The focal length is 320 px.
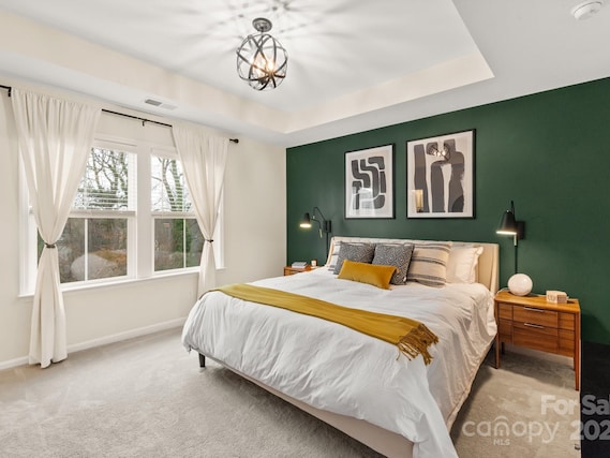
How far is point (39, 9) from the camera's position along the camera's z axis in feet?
7.53

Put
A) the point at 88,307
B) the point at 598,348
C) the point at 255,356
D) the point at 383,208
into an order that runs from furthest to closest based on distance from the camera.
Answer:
the point at 383,208 > the point at 88,307 > the point at 598,348 > the point at 255,356

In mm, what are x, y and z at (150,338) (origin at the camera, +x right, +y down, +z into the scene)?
(-1702, 1206, 3560)

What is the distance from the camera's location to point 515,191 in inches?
124

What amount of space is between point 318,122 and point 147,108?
197 cm

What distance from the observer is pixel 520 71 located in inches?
103

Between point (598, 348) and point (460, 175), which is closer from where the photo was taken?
point (598, 348)

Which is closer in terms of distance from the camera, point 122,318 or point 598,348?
point 598,348

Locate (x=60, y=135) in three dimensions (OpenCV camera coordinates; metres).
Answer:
(-2.26, -0.86, 2.99)

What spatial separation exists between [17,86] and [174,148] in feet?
4.72

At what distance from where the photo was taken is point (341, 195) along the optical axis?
4557 mm

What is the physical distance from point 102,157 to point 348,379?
10.9 ft

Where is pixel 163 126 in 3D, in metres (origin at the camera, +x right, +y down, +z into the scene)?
(-1.66, -1.21, 3.78)

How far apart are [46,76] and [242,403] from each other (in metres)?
3.15

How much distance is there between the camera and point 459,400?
1.91 m

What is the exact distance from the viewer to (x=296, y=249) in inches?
204

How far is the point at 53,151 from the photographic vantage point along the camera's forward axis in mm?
2967

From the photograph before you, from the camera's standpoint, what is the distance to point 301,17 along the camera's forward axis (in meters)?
2.33

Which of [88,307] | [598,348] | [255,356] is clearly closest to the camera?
[255,356]

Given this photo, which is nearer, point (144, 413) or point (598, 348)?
point (144, 413)

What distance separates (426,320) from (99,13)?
3113mm

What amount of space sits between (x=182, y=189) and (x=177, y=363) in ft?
6.86

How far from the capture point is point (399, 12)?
2.25m
